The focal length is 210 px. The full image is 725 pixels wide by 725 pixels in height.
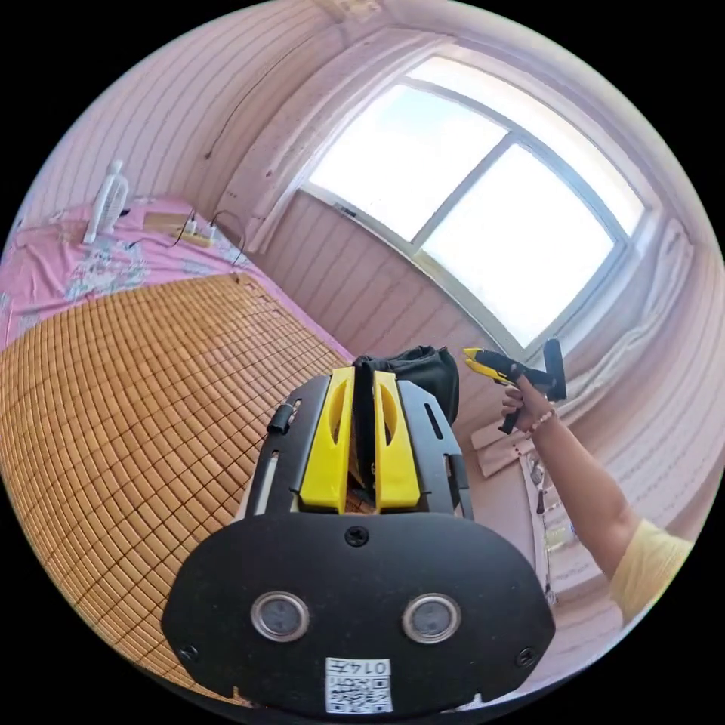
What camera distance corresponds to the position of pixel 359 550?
0.04m
